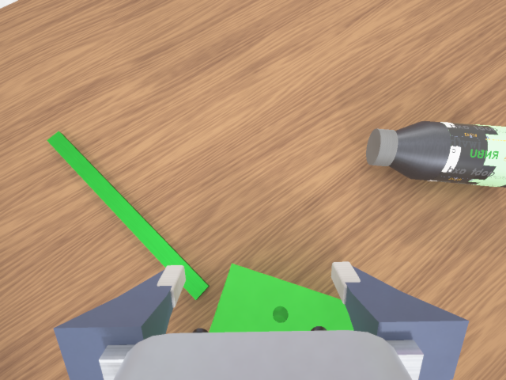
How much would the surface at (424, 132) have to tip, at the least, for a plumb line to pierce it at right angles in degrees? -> 28
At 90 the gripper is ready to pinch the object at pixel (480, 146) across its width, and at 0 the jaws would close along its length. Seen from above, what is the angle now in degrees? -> 7
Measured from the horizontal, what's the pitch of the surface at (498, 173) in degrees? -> 60
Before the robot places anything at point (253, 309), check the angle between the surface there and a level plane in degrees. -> 0
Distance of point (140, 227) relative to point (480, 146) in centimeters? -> 26.9
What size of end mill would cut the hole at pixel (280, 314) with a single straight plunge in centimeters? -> 0.9
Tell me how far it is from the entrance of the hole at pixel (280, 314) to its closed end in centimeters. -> 0.3
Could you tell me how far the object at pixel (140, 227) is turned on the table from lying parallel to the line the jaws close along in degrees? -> 44
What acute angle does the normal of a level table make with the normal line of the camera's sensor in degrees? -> 19
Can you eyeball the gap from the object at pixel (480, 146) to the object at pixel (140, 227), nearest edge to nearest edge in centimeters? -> 16.5
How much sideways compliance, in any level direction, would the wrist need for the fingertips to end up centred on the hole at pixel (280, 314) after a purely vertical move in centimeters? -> 2.7
